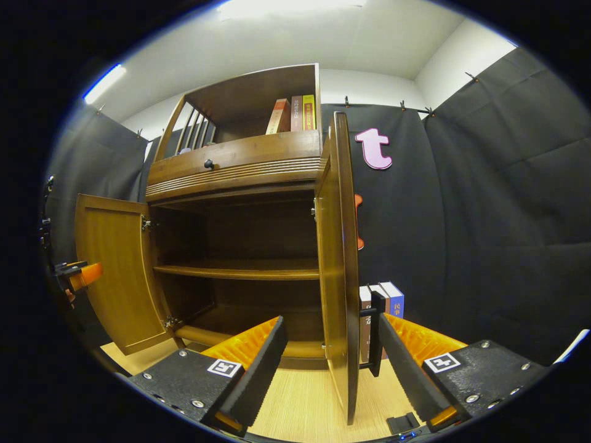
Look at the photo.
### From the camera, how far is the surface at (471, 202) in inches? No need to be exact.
about 26 inches

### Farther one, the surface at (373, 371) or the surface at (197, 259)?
the surface at (197, 259)

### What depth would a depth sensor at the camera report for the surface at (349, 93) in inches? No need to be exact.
about 53 inches

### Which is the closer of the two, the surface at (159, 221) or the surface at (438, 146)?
the surface at (159, 221)

